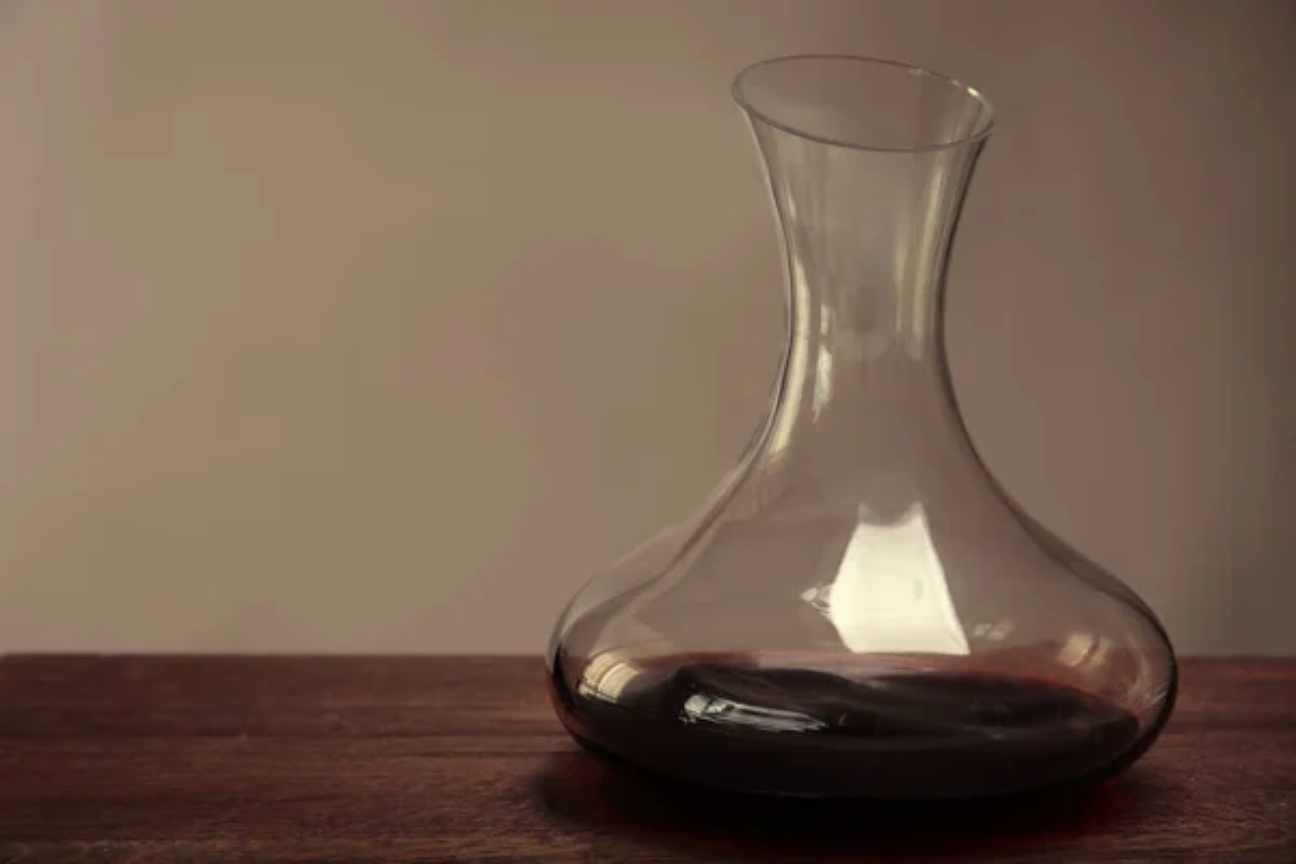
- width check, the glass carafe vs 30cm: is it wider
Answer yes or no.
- No.
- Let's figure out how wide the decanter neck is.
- About 4.8cm.
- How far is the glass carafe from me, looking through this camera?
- About 73.6cm.
